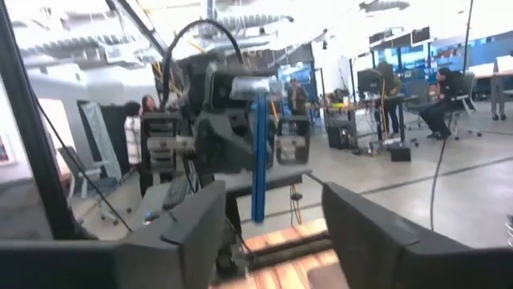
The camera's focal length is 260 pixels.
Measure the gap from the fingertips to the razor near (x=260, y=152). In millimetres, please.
approximately 89 millimetres
